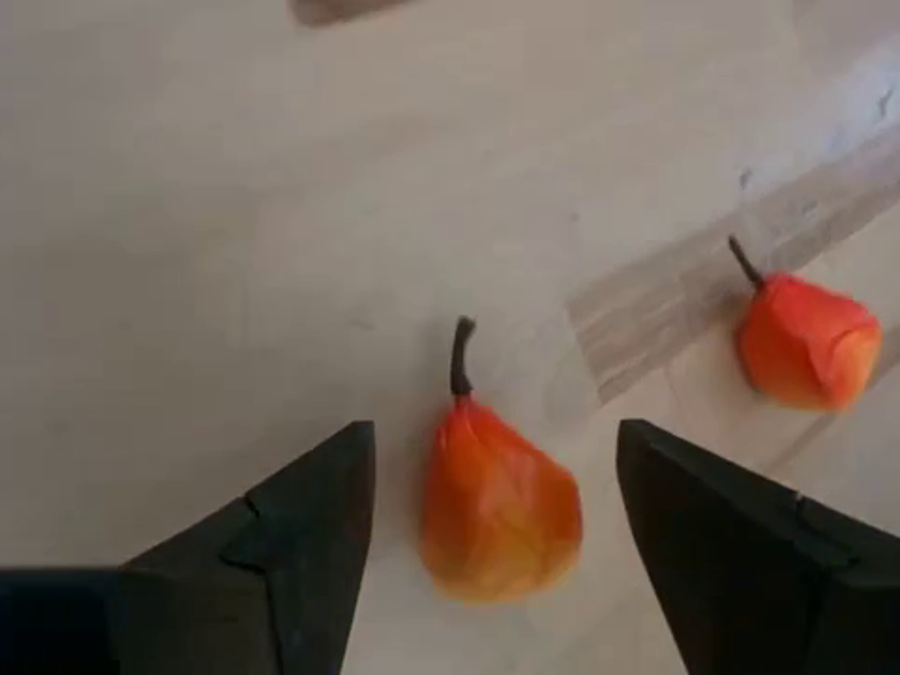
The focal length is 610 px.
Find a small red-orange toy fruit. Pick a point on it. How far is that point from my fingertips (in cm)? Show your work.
Where the fingertips would meet: at (496, 444), depth ~ 10.9 cm
Small red-orange toy fruit: at (501, 514), depth ~ 10.4 cm
Ahead = object depth - fingertip depth = 10.4 - 10.9 = -0.5 cm
Right of the fingertips ~ 0.0 cm
Down from the fingertips ~ 1.1 cm
Straight-line distance = sqrt(ahead**2 + right**2 + down**2) = sqrt((-0.5)**2 + 0.0**2 + 1.1**2) = 1.2 cm
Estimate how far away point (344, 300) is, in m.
0.109
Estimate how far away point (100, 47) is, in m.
0.090
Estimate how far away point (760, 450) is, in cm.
16.3
